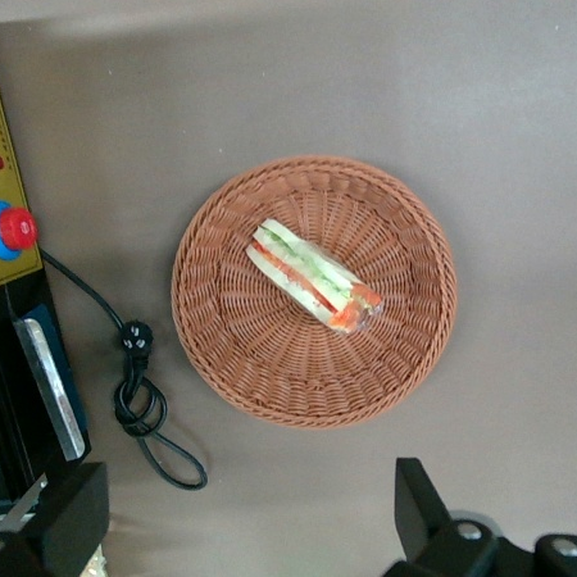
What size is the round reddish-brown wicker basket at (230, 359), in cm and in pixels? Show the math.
Actual size ~ 29.6 cm
Edges: (171, 292), (455, 292)
Size in the image = 455 - 171 = 284 px
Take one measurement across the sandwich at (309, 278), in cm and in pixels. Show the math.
Actual size ~ 5.2 cm
Edges: (294, 298), (327, 256)
Size in the image = sqrt((327 - 294)**2 + (298 - 256)**2) = 53 px
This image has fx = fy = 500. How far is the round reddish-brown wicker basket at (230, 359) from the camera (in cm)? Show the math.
Depth = focal length * actual size / size in the image = 500 * 29.6 / 284 = 52.1 cm
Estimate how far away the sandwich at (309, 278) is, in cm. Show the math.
Depth = focal length * actual size / size in the image = 500 * 5.2 / 53 = 49.1 cm
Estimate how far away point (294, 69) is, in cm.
52.2
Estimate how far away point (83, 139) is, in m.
0.534
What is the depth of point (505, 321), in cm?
58.2
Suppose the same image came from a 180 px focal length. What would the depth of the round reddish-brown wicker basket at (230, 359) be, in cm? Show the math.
Depth = focal length * actual size / size in the image = 180 * 29.6 / 284 = 18.8 cm
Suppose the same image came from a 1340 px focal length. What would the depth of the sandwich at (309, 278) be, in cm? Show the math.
Depth = focal length * actual size / size in the image = 1340 * 5.2 / 53 = 131.5 cm
